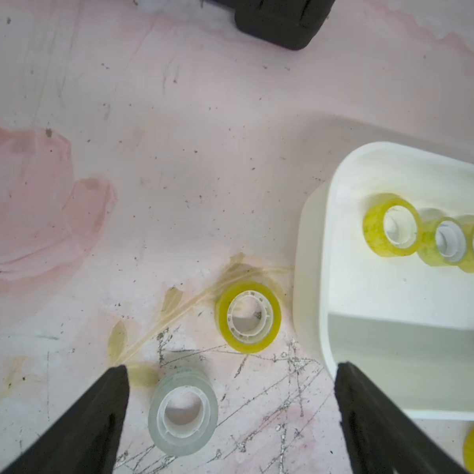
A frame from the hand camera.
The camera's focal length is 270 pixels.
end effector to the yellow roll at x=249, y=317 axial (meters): 0.098
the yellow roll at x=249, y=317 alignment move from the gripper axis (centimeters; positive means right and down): (1.3, 6.6)
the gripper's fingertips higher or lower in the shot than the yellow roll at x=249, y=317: lower
